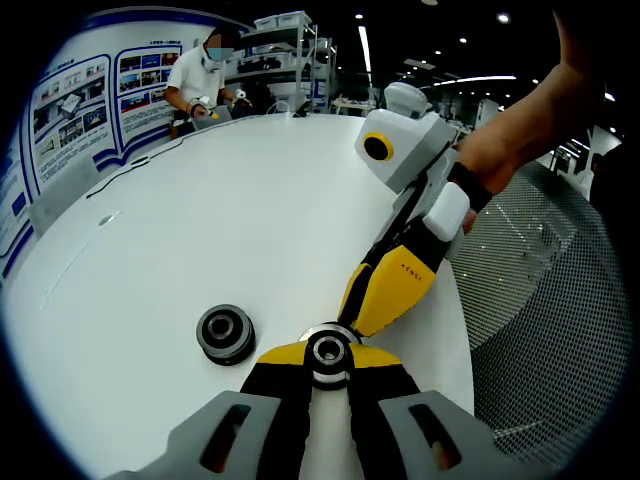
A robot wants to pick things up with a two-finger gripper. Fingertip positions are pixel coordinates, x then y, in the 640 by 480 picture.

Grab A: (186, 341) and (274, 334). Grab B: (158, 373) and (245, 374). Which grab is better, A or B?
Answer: A

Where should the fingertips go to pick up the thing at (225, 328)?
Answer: [[194, 360], [260, 312]]

